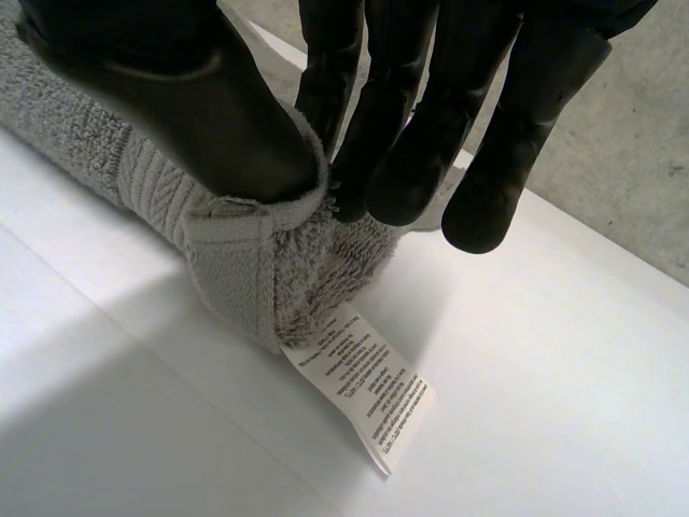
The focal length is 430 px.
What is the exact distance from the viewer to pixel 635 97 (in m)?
0.490

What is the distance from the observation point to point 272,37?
0.639 meters

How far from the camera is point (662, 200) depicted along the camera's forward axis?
0.512 meters

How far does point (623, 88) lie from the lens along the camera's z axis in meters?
0.492

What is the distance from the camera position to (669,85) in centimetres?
47.3

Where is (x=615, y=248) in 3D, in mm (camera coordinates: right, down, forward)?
(339, -8, 520)

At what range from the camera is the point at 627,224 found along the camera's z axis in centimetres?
53.6

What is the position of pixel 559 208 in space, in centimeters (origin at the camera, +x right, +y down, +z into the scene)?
(29.2, -6.2, 56.4)

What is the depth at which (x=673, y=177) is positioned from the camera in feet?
1.641

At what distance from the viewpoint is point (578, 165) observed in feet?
1.768

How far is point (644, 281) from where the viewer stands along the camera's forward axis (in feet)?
1.496

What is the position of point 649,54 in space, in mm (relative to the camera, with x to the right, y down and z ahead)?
(347, -225, 472)
